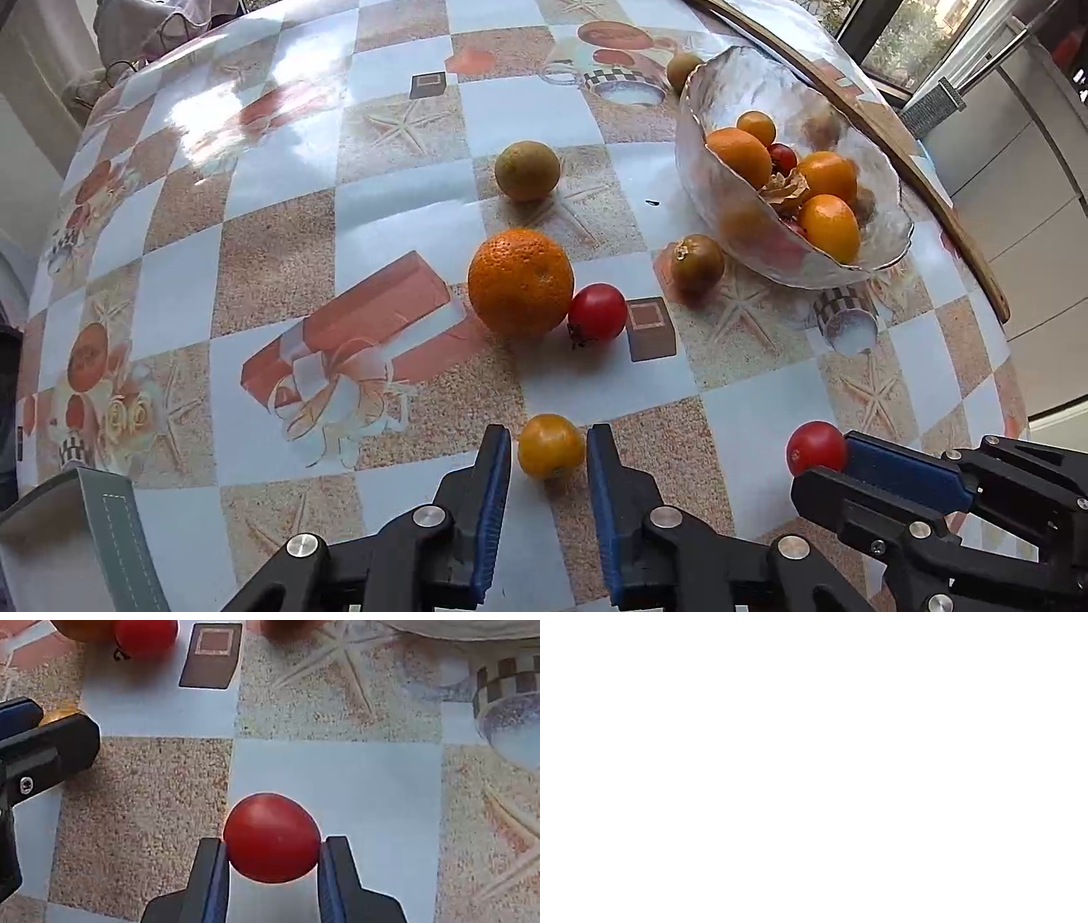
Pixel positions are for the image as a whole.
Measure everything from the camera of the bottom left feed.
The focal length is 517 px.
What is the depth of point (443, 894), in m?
0.14
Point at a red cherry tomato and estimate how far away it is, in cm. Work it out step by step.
Location: (272, 837)
Edge pixels: (271, 792), (271, 884)
Apparent size = 884 - 792 = 92 px
Actual size ≈ 2.3 cm
Depth = focal length · actual size / apparent size = 517 · 2.3 / 92 = 12.9 cm
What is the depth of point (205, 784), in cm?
16.6
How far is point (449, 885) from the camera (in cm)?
13.6
